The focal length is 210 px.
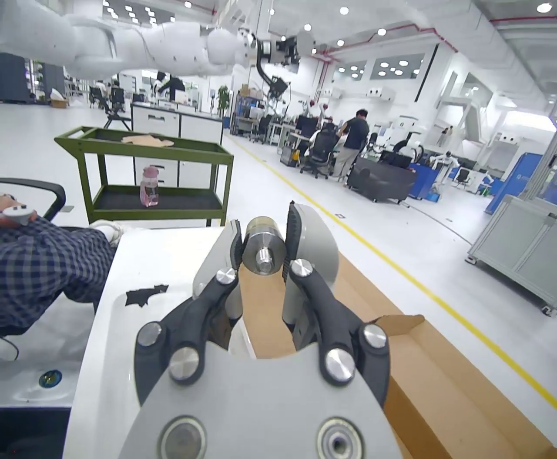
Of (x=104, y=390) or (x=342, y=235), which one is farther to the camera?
(x=342, y=235)

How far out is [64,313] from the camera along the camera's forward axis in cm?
90.1

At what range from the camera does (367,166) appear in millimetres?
3376

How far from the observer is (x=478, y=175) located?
185.84 inches

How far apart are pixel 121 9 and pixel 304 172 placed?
20.683 ft

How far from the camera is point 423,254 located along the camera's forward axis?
2050 millimetres

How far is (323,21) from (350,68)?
1.342 metres

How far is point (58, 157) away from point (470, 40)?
19.508 ft

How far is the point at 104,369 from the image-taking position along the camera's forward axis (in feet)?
0.817

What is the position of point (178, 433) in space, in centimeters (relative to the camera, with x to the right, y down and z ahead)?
(-2.1, 4.9, 4.4)

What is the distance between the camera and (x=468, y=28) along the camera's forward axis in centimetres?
247.5

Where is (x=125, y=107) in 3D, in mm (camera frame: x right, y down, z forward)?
(-3134, -2448, 4334)

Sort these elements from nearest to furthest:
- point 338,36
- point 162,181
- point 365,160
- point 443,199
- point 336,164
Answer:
1. point 162,181
2. point 365,160
3. point 336,164
4. point 443,199
5. point 338,36

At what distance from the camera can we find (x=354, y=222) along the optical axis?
7.928 ft

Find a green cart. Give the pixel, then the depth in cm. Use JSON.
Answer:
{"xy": [149, 174], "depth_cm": 110.3}

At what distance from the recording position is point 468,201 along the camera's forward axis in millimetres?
4426

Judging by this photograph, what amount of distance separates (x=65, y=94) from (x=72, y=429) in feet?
23.941
